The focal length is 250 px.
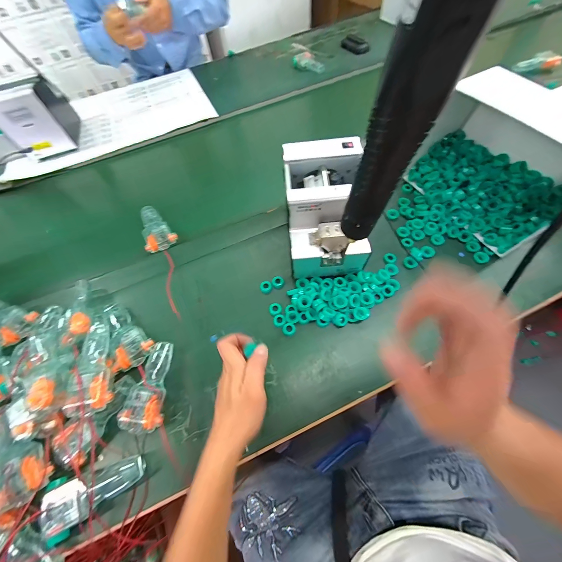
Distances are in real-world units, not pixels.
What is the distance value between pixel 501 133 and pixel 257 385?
0.679 metres

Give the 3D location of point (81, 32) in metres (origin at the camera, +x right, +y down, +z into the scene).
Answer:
(-0.641, -0.799, 0.815)

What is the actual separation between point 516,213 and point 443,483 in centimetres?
47.5

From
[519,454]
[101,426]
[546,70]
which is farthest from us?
[546,70]

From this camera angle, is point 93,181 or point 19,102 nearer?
point 19,102

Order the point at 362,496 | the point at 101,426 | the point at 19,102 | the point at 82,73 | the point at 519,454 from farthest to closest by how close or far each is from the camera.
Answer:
the point at 82,73, the point at 19,102, the point at 362,496, the point at 101,426, the point at 519,454

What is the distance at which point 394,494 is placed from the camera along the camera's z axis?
41.9 centimetres

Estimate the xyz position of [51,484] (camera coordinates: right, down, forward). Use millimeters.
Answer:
(-298, 265, 329)

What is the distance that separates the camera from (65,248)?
896 millimetres

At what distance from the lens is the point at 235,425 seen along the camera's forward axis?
274mm

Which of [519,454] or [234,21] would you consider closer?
[519,454]

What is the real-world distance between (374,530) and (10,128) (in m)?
1.119

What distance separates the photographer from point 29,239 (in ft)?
2.612

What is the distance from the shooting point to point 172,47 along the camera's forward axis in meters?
0.965

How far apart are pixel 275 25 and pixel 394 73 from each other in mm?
1955

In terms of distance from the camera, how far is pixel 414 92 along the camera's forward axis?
13.9 centimetres

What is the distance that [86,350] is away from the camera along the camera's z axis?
0.383 meters

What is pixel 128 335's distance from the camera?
41.6 centimetres

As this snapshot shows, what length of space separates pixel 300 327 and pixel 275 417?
139mm

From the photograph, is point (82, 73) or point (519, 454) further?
point (82, 73)

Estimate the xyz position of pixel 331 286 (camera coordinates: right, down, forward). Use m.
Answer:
(0.089, 0.009, 0.444)

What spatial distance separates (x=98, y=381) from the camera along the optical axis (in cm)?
35.2

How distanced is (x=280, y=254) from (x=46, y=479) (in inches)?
17.84
